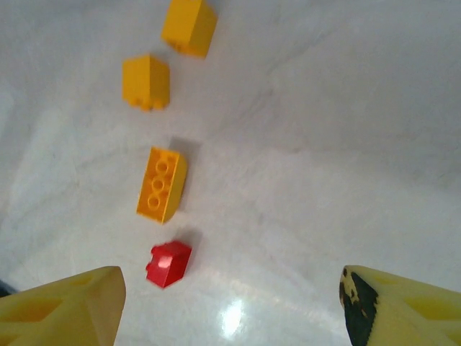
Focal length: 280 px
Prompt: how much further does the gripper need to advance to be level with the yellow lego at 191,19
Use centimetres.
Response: 20.2

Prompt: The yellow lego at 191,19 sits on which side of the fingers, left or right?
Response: left

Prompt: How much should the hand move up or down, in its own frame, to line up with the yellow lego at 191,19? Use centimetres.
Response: up by 8.4

